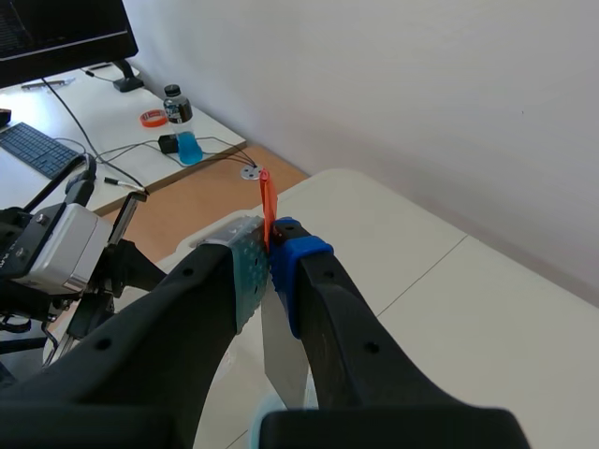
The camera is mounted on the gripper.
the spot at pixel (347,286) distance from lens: 0.088 meters
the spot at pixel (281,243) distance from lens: 0.113 meters
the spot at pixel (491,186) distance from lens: 0.632 meters
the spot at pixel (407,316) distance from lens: 0.458 meters
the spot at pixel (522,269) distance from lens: 0.503 meters
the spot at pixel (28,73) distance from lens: 1.120 meters
